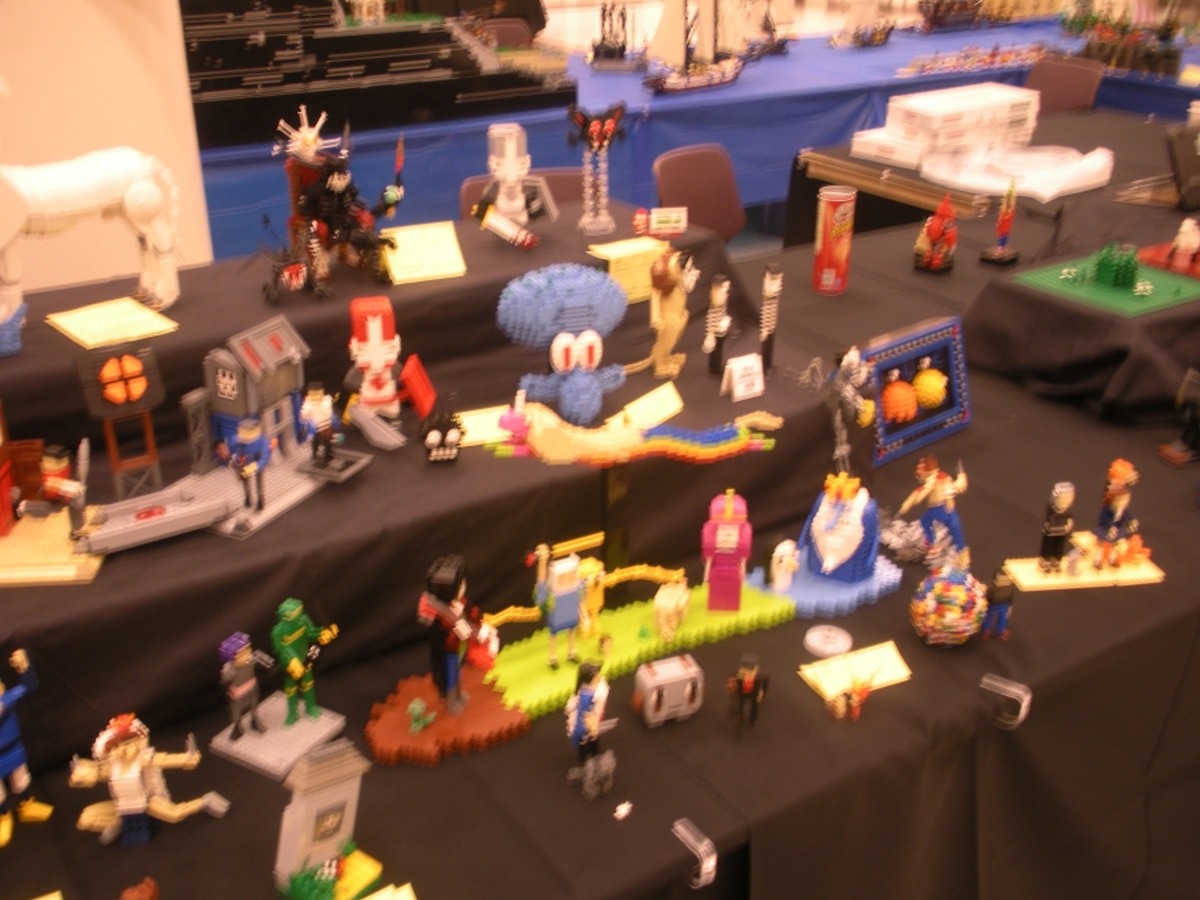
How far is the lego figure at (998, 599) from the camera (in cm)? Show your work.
Opposite edges: (1000, 566), (987, 638)
Real size ~ 8.7 cm
Apparent size = sqrt((1000 - 987)**2 + (638 - 566)**2) = 73 px
Focal length ~ 1250 px
Depth = focal length * real size / apparent size = 1250 * 8.7 / 73 = 149.0 cm
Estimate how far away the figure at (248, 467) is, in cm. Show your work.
Opposite edges: (248, 418), (260, 511)
Real size ~ 10.7 cm
Apparent size = sqrt((260 - 248)**2 + (511 - 418)**2) = 94 px
Depth = focal length * real size / apparent size = 1250 * 10.7 / 94 = 142.3 cm
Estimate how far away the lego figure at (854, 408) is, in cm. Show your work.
Opposite edges: (842, 356), (849, 471)
Real size ~ 17.6 cm
Apparent size = sqrt((849 - 842)**2 + (471 - 356)**2) = 115 px
Depth = focal length * real size / apparent size = 1250 * 17.6 / 115 = 191.3 cm
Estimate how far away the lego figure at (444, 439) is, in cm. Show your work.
Opposite edges: (442, 412), (442, 461)
Real size ~ 6.1 cm
Apparent size = 461 - 412 = 49 px
Depth = focal length * real size / apparent size = 1250 * 6.1 / 49 = 155.6 cm
